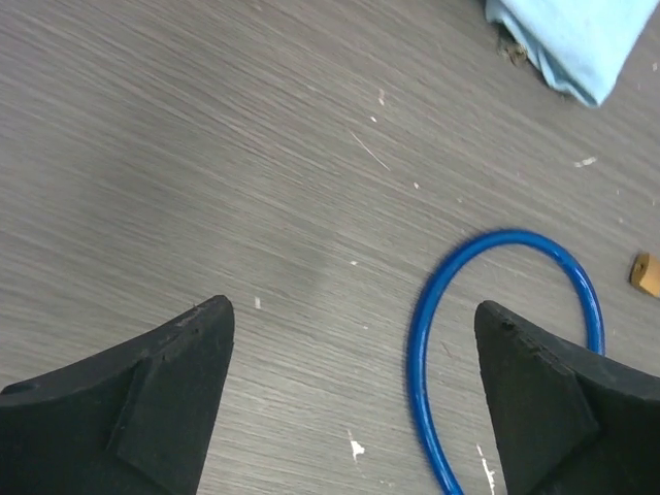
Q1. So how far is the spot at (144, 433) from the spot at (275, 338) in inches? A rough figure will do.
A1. 8

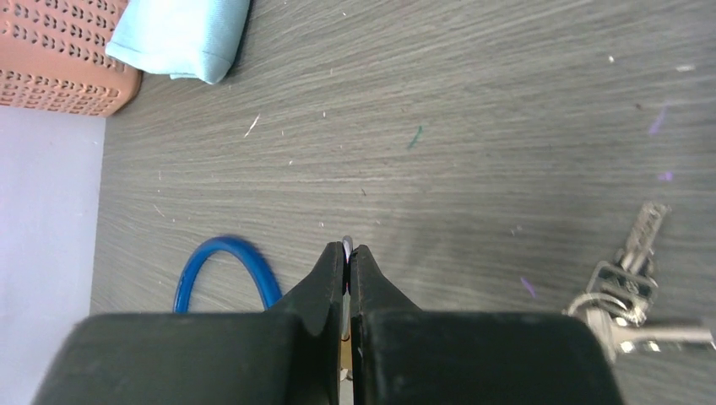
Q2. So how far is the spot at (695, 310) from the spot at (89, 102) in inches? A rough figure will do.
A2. 23

